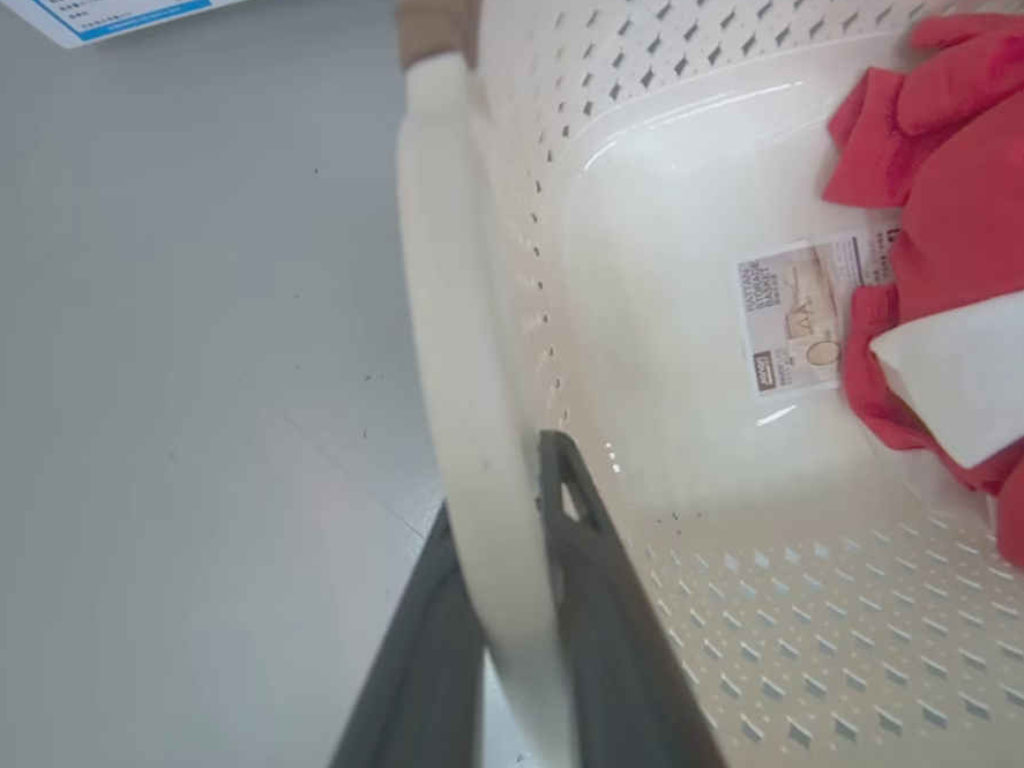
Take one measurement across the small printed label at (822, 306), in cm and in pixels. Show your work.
Physical span ≈ 5.5 cm
Endpoints: (812, 244), (836, 382)
Span in the image = √((836 − 812)² + (382 − 244)²) = 140 px
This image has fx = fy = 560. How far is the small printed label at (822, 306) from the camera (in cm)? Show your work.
Distance from the camera = focal length × physical span / span in the image = 560 × 5.5 / 140 = 22.0 cm
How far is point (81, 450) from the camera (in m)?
0.236
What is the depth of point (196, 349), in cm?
23.7
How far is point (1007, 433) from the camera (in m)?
0.165
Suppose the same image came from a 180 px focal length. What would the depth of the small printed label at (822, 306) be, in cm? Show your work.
Distance from the camera = focal length × physical span / span in the image = 180 × 5.5 / 140 = 7.1 cm
